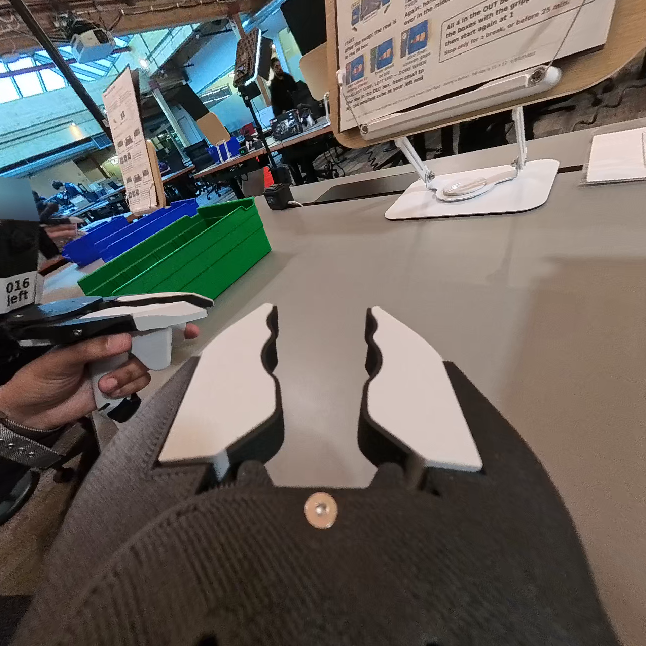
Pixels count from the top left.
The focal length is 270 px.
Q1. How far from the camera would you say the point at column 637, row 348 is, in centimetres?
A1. Estimated at 18.5 centimetres.

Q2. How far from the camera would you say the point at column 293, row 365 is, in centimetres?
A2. Estimated at 28.8 centimetres.

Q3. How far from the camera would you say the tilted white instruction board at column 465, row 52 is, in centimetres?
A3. Estimated at 28.6 centimetres.

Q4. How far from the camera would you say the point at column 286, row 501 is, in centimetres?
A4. Estimated at 5.2 centimetres.

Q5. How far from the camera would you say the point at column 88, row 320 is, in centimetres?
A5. Estimated at 21.3 centimetres.

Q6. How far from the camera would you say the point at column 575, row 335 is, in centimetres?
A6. Estimated at 20.6 centimetres.

